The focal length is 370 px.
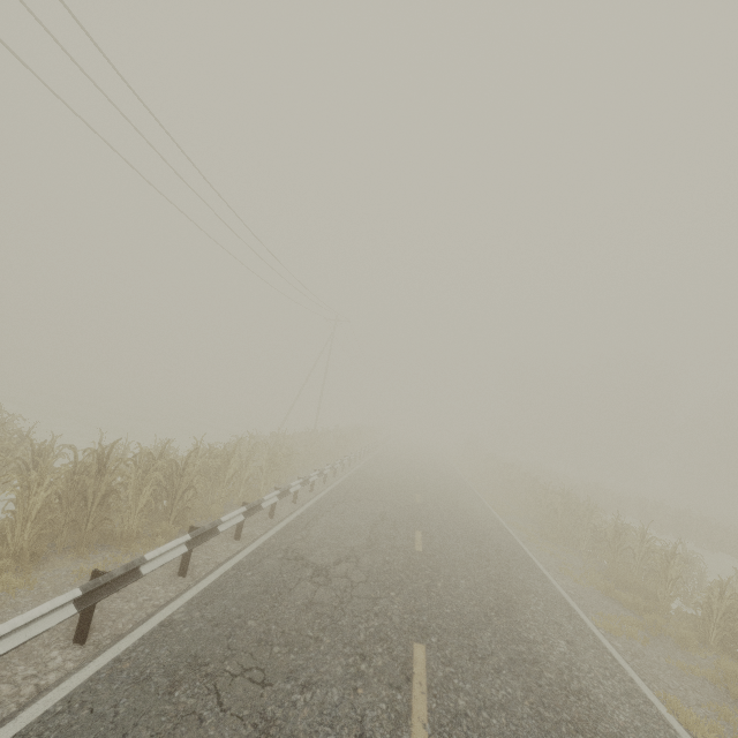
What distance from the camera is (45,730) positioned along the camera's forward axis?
3307mm

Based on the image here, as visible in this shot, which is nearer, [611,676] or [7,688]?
[7,688]

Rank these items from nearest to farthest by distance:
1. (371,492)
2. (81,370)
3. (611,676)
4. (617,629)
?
1. (611,676)
2. (617,629)
3. (371,492)
4. (81,370)

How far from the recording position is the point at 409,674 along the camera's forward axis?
15.9 feet

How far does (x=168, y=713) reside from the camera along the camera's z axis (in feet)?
12.0

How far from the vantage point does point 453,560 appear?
9.38 meters

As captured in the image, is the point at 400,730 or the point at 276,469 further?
the point at 276,469

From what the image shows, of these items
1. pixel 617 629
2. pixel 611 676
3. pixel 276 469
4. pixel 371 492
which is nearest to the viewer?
pixel 611 676

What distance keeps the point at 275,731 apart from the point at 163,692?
128cm

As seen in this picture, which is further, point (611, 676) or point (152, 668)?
point (611, 676)

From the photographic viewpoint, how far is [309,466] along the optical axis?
19.7m

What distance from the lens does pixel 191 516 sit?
9.41 m

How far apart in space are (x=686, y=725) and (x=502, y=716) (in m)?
3.16

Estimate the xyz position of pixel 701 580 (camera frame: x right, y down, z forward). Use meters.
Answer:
(11.61, 7.38, 12.88)

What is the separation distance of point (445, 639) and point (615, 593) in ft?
22.9

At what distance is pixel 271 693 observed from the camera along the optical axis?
4.11 meters

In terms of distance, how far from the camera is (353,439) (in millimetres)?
33312

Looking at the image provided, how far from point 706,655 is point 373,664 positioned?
25.0 feet

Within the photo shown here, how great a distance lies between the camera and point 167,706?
12.3ft

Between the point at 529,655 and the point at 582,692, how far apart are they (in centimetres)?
79

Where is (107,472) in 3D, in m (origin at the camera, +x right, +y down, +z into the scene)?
(-4.90, 1.94, 6.92)
